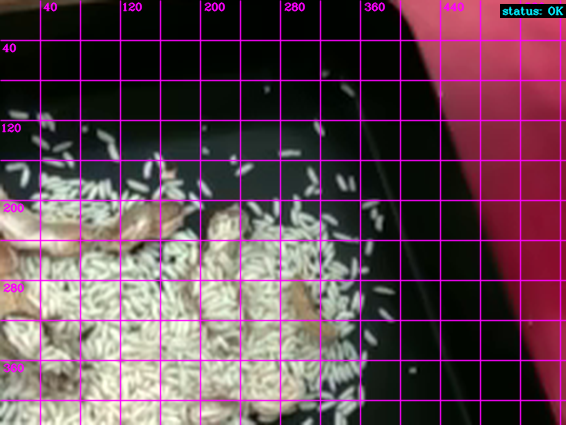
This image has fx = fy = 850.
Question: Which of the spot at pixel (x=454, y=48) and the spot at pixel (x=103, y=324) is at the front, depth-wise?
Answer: the spot at pixel (x=103, y=324)

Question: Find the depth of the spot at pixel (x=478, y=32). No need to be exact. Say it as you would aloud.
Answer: thirty-three centimetres

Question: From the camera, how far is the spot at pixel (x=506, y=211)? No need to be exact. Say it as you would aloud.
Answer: thirty-one centimetres

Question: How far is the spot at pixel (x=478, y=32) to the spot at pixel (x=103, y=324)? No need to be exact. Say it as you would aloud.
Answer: eighteen centimetres

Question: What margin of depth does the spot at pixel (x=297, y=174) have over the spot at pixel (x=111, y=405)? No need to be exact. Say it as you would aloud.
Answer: four centimetres

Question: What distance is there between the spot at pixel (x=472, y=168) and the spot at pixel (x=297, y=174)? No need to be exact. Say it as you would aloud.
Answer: seven centimetres

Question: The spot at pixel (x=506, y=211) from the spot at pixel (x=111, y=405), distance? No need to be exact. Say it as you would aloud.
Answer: fifteen centimetres

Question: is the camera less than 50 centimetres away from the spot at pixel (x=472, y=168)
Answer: yes

